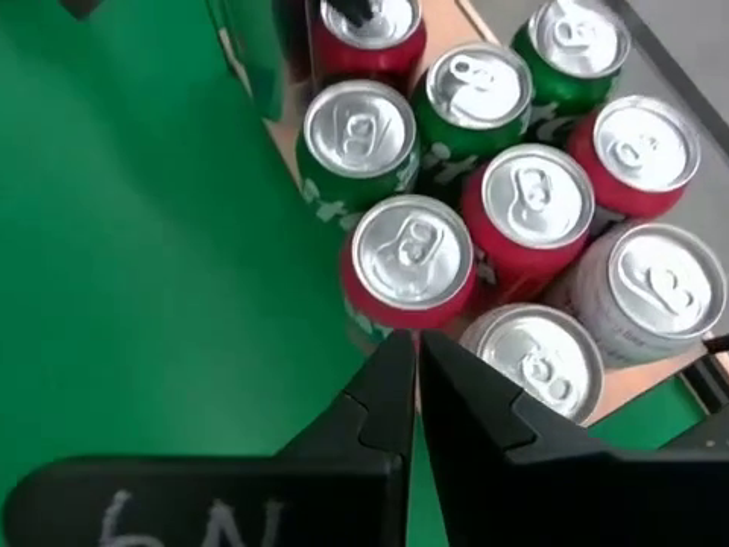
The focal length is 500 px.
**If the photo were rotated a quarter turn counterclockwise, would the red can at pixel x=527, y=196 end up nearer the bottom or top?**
Top.

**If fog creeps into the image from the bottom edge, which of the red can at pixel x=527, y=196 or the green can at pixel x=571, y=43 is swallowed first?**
The red can.

